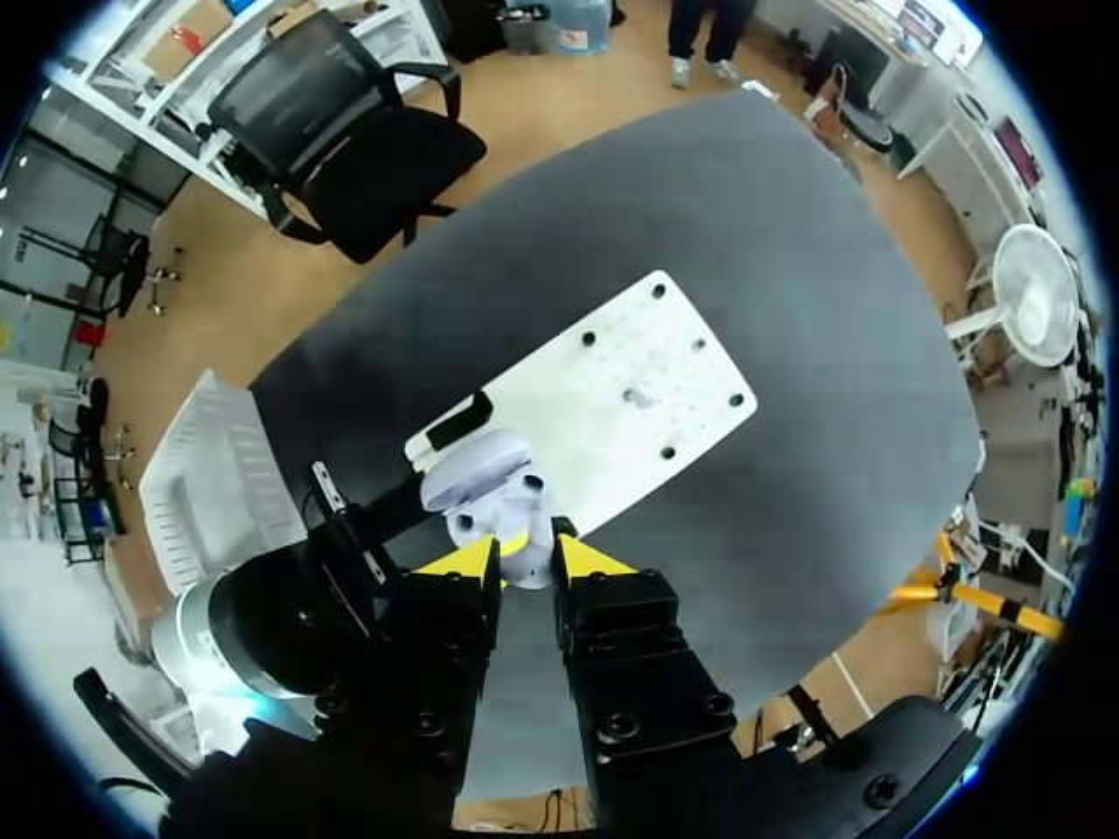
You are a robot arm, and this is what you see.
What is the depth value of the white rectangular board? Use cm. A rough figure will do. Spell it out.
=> Thirty-one centimetres
